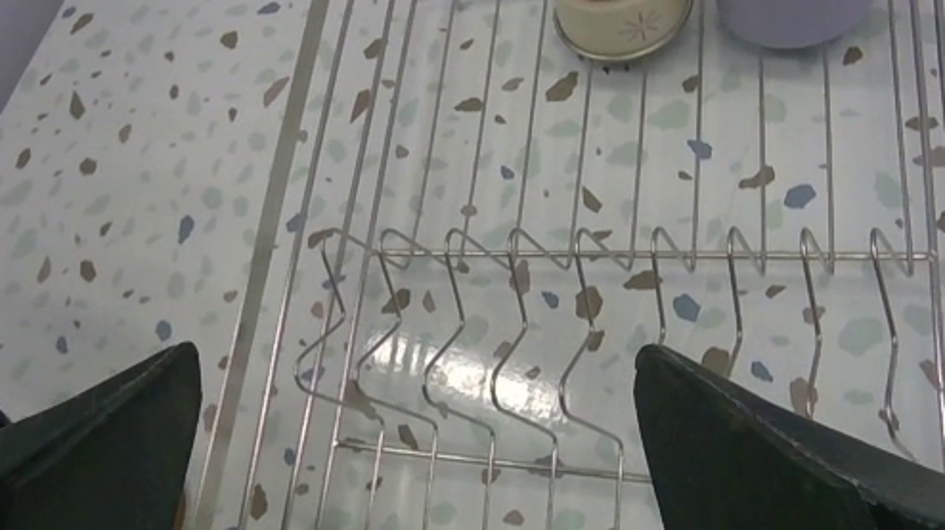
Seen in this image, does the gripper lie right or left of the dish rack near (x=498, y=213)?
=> left
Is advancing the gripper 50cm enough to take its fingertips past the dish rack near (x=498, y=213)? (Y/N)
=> Y
